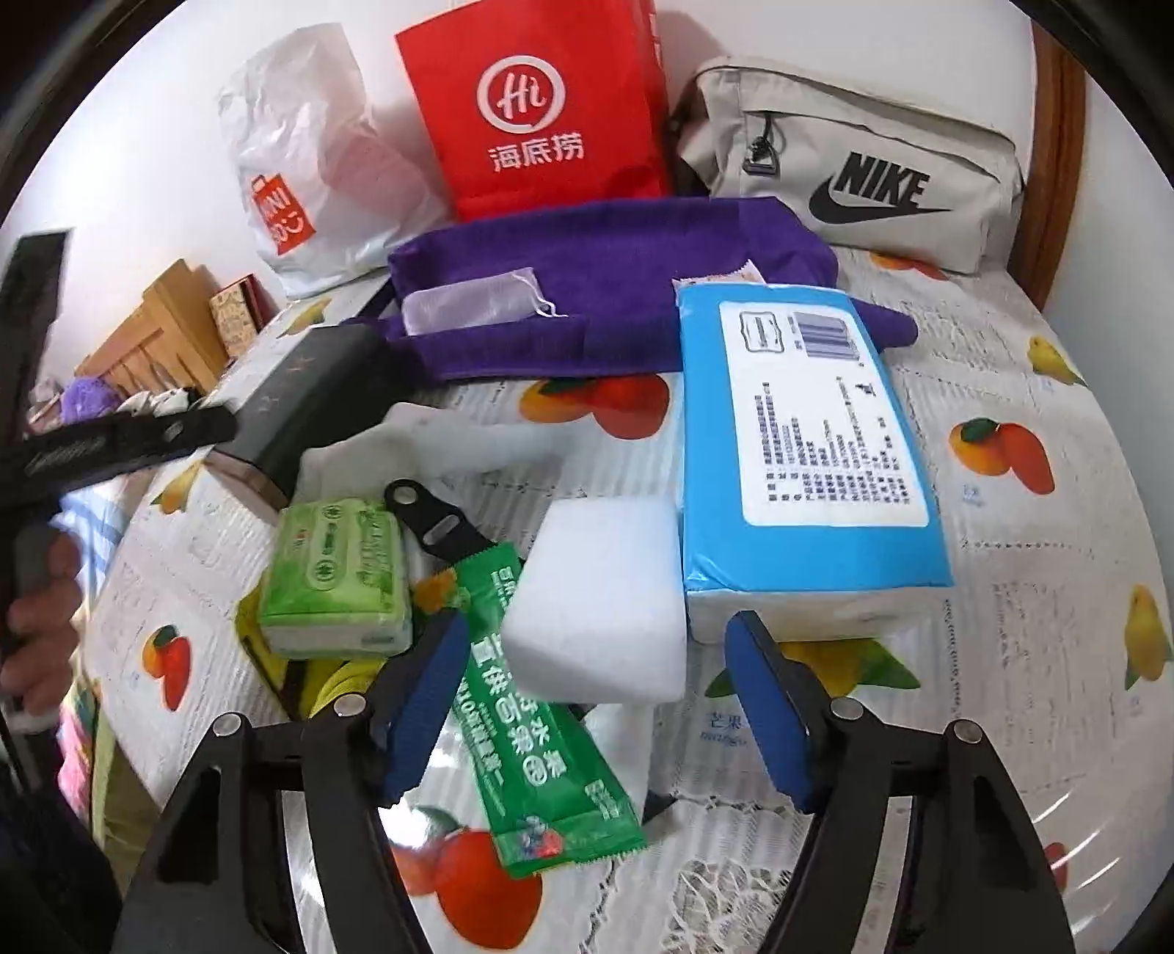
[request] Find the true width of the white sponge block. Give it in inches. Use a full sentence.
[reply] The white sponge block has a width of 1.9 inches.
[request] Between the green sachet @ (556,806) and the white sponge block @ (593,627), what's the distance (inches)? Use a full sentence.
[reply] The straight-line distance between the green sachet @ (556,806) and the white sponge block @ (593,627) is 2.8 inches.
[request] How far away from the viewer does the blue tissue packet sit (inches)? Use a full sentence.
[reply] From the lens, the blue tissue packet is about 4.8 inches away.
